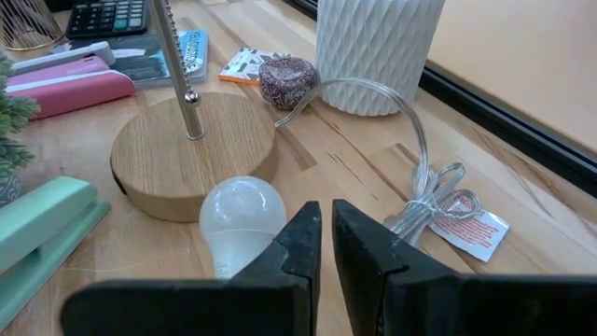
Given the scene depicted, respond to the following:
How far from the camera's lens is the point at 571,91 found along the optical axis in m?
0.38

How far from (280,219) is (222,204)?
3.8 centimetres

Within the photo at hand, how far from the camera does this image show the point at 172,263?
0.21 meters

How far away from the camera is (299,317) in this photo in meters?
0.04

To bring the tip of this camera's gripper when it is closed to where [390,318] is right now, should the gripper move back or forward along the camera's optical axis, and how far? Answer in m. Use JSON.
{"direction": "back", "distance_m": 0.050}

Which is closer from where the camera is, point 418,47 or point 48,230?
point 48,230

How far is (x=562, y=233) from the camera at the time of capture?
0.23 metres

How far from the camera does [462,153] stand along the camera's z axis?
29.3cm

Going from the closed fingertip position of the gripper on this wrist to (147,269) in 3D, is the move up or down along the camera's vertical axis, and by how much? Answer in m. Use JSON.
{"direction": "down", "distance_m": 0.055}

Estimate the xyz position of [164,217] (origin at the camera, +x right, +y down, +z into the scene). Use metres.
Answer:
(-0.103, 0.041, 0.235)

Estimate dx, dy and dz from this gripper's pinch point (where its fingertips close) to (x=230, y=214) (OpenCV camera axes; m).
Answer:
(-0.052, 0.012, 0.078)

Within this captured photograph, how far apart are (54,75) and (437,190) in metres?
0.41

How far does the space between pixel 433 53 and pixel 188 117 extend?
1.231ft

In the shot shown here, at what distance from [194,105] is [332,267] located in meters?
0.16

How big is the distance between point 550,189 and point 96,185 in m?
0.40

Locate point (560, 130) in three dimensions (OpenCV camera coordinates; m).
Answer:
(0.286, -0.037, 0.325)

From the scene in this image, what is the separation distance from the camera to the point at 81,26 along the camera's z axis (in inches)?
17.96

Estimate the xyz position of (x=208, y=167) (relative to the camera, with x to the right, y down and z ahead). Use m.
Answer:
(-0.069, 0.002, 0.236)

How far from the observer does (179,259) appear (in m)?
0.22

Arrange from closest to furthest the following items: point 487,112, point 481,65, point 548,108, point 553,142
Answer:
point 553,142
point 487,112
point 548,108
point 481,65

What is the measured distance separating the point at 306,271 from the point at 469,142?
11.90 inches

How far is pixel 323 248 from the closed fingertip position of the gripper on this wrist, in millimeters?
122

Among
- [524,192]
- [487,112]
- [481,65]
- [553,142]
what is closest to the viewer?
[524,192]

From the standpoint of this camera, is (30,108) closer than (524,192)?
Yes

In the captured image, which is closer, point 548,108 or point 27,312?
point 27,312

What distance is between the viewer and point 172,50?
202mm

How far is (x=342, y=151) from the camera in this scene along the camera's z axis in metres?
0.29
